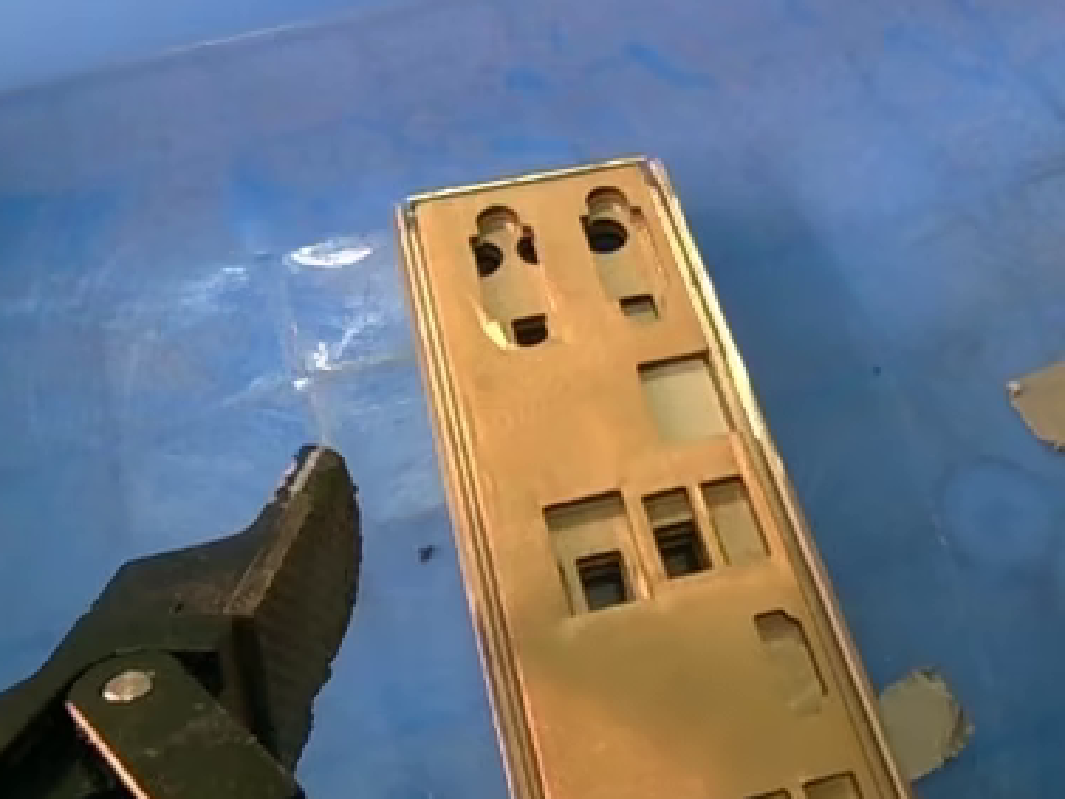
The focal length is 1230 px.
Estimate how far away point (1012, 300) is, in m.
0.218
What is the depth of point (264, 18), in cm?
25.7
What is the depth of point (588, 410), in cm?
17.5
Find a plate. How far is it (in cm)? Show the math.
Location: (653, 585)
Edge pixels: (478, 645), (827, 575)
Apparent span = √((827 - 478)² + (645 - 575)²) = 356 px
Real span ≈ 4.6 cm
Depth = focal length · real span / apparent span = 1230 · 4.6 / 356 = 15.9 cm
